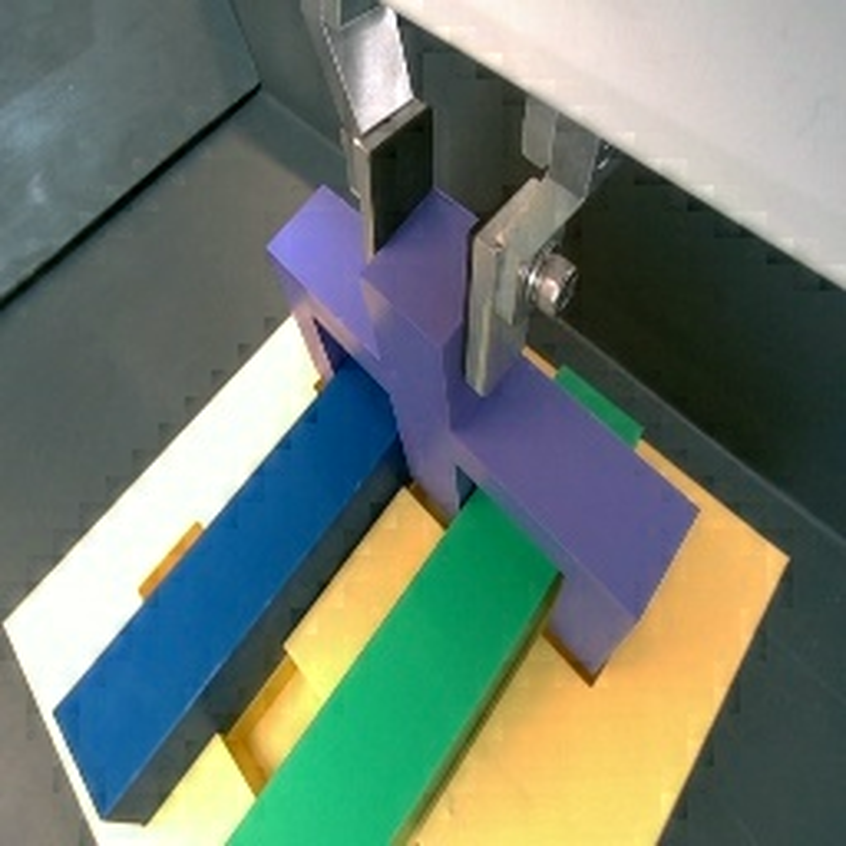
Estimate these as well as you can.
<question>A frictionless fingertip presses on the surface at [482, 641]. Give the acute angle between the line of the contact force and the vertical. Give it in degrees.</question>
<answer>2</answer>
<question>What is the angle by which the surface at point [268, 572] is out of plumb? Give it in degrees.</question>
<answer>89</answer>
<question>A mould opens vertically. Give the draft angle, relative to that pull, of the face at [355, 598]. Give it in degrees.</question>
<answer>88</answer>
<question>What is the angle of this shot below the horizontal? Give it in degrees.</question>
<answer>58</answer>
